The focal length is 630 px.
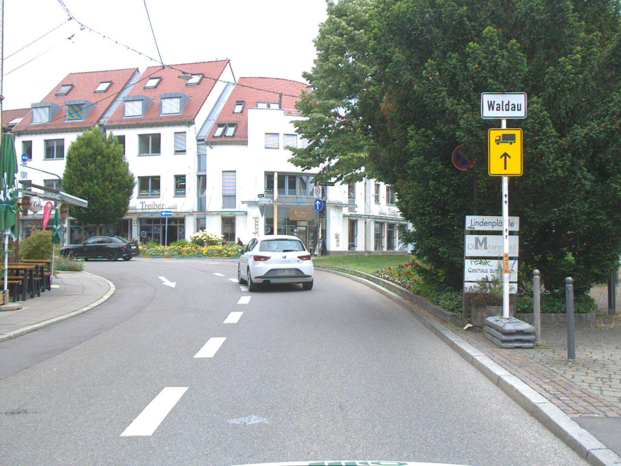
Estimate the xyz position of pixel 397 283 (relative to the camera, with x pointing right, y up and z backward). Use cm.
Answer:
(217, -119, -1553)

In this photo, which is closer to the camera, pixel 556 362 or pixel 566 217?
pixel 556 362

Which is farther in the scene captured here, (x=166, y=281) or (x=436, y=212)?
(x=166, y=281)

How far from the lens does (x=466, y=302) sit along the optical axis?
9.53m

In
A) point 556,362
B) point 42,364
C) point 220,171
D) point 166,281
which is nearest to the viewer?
point 556,362

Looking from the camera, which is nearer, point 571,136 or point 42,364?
point 42,364

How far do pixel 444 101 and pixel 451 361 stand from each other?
3705mm

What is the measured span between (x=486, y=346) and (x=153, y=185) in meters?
49.5

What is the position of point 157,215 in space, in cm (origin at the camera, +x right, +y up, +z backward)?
(-1168, 127, -4832)

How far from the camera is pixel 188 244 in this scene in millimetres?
40174

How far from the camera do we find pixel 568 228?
10232mm

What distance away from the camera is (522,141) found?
8.18m

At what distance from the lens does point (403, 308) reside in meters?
12.6

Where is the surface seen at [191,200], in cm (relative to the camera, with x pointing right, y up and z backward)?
(-928, 239, -4920)

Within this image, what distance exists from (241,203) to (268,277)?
32.8m

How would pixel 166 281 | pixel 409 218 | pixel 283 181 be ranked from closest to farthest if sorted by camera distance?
pixel 409 218
pixel 166 281
pixel 283 181

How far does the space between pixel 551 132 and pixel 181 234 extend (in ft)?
137

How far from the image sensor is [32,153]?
55.2 metres

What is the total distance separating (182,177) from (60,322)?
39.0m

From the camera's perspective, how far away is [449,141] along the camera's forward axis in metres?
10.5

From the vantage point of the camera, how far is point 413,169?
1075 cm

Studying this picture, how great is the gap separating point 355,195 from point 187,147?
14185 millimetres

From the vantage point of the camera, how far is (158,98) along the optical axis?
53.1 metres
